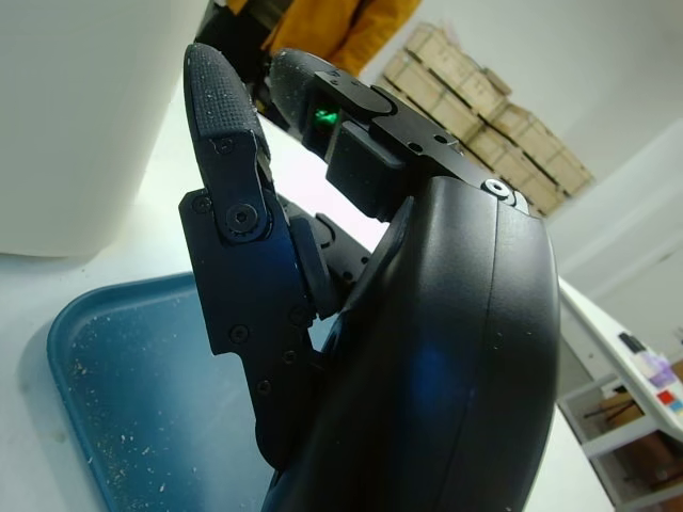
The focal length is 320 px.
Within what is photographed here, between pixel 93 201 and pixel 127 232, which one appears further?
pixel 127 232

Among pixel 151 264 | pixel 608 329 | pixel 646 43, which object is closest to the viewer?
pixel 151 264

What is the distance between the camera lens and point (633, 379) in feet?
3.26

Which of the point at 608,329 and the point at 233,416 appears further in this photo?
the point at 608,329

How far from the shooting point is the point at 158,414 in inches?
6.13

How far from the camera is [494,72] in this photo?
3.26 m

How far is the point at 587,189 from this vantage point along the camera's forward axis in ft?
10.81

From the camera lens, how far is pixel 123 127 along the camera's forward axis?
14.2cm

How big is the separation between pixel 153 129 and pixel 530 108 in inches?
161.82

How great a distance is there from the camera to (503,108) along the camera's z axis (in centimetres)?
333.8

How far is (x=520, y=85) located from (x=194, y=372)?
408.4cm

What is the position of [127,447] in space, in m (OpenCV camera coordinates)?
(-0.089, 0.087, 0.139)

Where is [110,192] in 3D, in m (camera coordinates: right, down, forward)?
(-0.113, -0.030, 0.165)

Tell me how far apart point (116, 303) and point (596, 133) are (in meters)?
4.50

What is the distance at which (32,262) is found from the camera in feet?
0.56

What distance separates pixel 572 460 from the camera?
0.38 m

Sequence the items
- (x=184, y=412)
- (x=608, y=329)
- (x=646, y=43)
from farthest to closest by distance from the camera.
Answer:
1. (x=646, y=43)
2. (x=608, y=329)
3. (x=184, y=412)

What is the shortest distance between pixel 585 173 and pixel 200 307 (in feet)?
13.23

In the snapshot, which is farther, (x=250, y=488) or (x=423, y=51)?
(x=423, y=51)

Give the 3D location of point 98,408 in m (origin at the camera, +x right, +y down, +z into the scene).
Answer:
(-0.104, 0.071, 0.142)

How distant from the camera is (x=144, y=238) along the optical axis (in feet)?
0.75

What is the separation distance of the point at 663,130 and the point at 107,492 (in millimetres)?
4475

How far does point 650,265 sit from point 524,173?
5.072 feet
